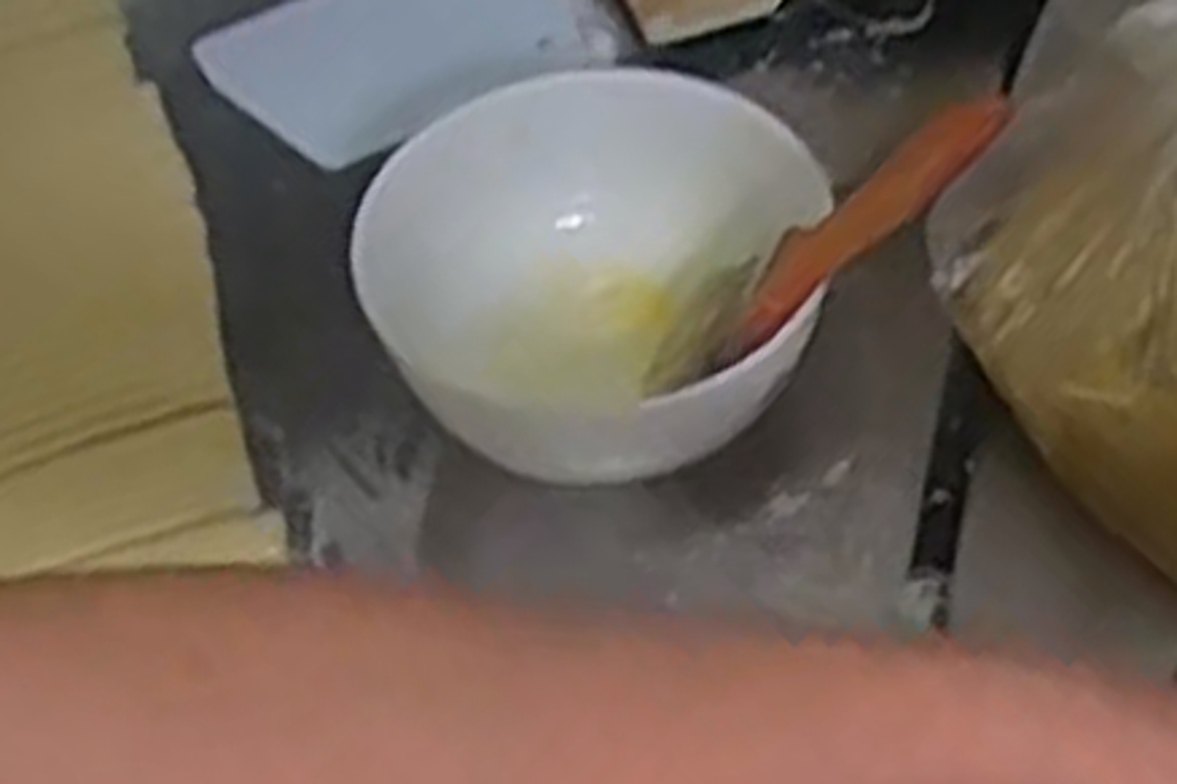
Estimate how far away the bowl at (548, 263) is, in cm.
65.8
